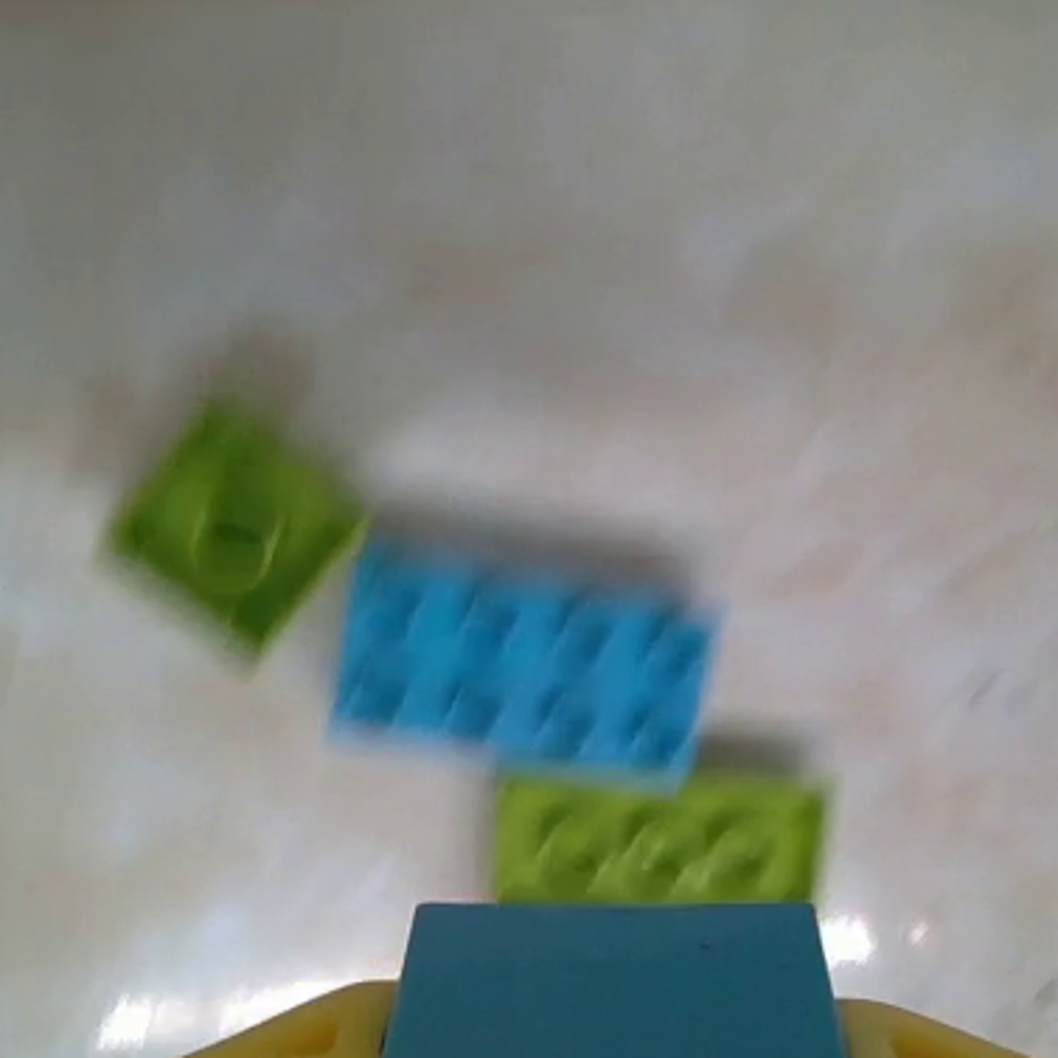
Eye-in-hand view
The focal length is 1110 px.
Suppose a robot drags the green brick near (242, 520) a little to the left. Relative to the image, is that away from the centre or toward the centre? Answer: away from the centre
Between saying the green brick near (242, 520) is on the photo's right and saying it is on the photo's left, which is accurate, the second or the first? Answer: the second
